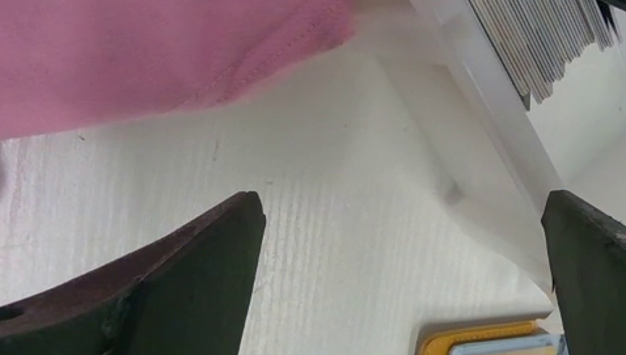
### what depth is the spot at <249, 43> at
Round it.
Approximately 0.18 meters.

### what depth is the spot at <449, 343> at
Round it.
Approximately 0.24 meters.

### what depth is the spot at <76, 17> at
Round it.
Approximately 0.17 meters.

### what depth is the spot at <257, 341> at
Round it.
Approximately 0.22 meters.

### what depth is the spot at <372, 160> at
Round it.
Approximately 0.21 meters.

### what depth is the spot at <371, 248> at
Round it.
Approximately 0.22 meters.

